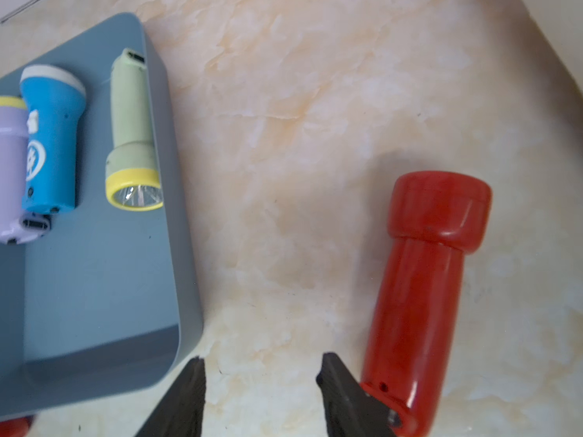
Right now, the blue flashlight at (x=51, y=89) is 27.2 cm from the gripper tips.
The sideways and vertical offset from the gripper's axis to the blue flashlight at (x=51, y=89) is 18.3 cm left and 8.4 cm up.
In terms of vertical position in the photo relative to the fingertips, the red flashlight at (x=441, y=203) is further up.
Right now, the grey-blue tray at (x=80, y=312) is 20.0 cm from the gripper tips.
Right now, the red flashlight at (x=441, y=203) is 11.5 cm from the gripper tips.
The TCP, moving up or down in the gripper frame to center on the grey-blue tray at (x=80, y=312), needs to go 7.3 cm down.
